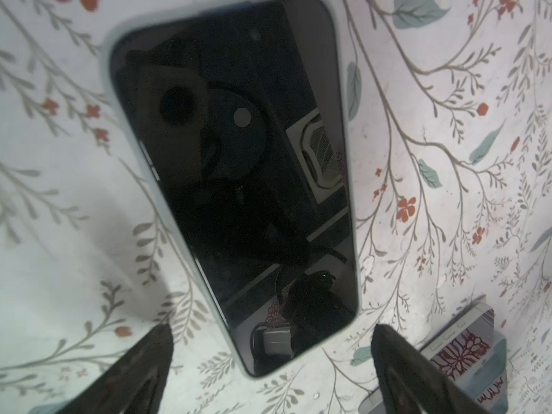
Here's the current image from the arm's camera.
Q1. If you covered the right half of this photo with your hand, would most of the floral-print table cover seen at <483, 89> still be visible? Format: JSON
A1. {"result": "no"}

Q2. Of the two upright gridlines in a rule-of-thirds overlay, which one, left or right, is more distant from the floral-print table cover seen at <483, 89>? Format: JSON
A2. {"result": "left"}

